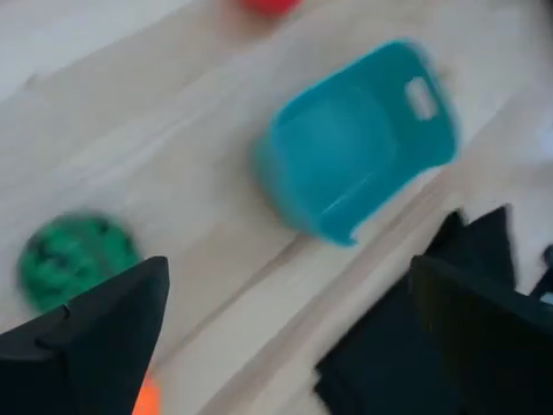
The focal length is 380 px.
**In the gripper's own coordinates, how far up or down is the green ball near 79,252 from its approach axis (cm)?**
Go 2.5cm down.

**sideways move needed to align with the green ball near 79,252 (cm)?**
Should be 9.7cm left.

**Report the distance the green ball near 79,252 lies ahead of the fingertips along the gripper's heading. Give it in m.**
Roughly 0.066m ahead of the tips.

